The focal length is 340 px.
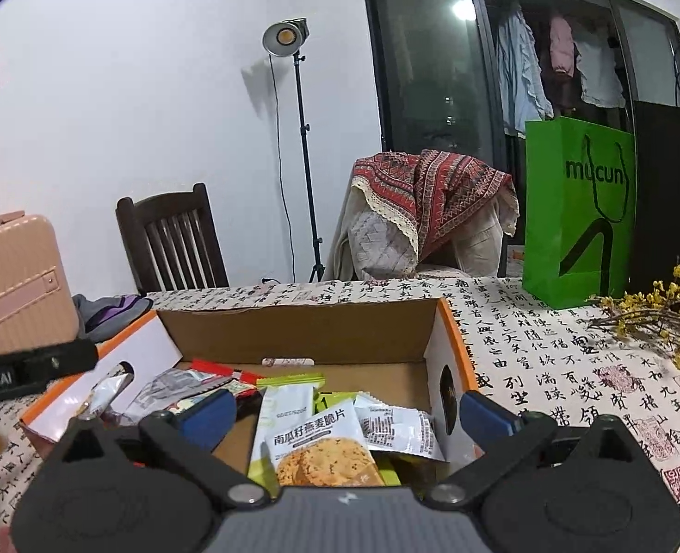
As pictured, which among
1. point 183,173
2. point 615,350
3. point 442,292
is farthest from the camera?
point 183,173

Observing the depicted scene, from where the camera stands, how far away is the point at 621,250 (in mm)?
398

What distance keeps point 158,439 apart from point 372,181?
1.106 metres

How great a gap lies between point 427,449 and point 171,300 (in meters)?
0.594

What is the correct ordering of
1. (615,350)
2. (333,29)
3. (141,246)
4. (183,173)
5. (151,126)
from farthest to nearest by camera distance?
(333,29) → (183,173) → (151,126) → (141,246) → (615,350)

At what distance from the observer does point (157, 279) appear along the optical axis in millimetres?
860

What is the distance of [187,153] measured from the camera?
1.076 metres

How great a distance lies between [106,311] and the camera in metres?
0.532

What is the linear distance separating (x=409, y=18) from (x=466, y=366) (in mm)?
2095

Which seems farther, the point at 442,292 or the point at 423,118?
the point at 423,118

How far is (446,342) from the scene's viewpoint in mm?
262

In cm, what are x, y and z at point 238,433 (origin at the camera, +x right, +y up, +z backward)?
(-8.6, -13.0, -25.8)

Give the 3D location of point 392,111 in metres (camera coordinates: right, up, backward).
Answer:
(0.285, 0.921, -1.743)

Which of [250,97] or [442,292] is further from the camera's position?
[250,97]

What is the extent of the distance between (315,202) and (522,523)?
172.2 cm

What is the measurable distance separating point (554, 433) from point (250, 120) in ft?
5.797

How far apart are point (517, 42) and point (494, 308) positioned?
245.7 centimetres

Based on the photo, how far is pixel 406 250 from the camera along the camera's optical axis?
0.994 m

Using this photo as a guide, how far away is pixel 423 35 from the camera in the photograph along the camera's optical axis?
5.199 feet

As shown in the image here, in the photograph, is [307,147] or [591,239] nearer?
[591,239]

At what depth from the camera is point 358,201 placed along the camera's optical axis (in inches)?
44.00

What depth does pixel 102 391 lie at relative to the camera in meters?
0.213

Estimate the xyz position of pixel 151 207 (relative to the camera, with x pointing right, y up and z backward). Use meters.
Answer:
(-0.529, 0.204, -0.853)
